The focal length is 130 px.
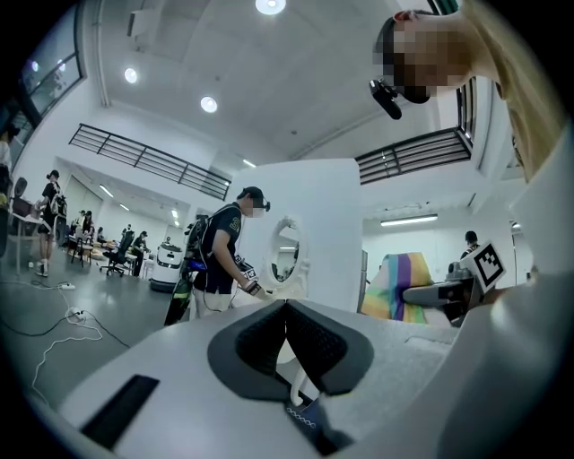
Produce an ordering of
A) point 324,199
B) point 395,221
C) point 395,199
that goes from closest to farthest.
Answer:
point 324,199, point 395,199, point 395,221

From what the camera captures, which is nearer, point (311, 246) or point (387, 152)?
point (311, 246)

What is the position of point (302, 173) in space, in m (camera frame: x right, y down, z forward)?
(0.188, -0.687, 1.549)

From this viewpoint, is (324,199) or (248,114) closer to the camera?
(324,199)

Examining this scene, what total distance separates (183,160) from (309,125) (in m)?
4.841

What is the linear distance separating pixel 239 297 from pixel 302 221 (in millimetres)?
951

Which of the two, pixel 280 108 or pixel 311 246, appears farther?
pixel 280 108

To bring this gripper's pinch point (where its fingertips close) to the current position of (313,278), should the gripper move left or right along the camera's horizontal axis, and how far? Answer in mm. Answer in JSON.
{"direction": "right", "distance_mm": 201}

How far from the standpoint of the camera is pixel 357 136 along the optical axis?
167.14 inches

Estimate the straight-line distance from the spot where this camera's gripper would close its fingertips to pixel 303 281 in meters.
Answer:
0.993

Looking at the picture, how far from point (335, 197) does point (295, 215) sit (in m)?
0.459

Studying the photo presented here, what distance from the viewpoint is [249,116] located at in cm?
410.7

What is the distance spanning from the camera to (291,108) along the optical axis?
383.5 centimetres

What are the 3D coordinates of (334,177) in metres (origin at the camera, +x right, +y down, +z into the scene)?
(0.439, -0.501, 1.181)

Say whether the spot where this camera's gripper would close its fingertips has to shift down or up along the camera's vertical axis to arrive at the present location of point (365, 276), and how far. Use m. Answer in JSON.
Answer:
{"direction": "down", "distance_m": 0.302}

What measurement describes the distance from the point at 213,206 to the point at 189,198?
2.770 feet

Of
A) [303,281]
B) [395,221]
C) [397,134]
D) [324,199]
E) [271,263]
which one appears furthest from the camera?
[397,134]

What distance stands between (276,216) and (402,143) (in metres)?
3.048

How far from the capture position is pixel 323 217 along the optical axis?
3.761 feet

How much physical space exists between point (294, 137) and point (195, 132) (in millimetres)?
4092

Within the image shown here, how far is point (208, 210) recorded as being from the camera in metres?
4.153

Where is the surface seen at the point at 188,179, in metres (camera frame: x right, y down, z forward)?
(-3.305, -1.717, 3.834)

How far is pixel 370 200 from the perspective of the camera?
2.420 m

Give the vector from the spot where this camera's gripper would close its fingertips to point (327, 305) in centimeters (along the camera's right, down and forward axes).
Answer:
(28.2, 47.9, 76.4)

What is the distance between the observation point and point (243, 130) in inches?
184.46

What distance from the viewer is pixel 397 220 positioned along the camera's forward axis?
2377 millimetres

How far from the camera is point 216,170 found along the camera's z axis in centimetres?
559.9
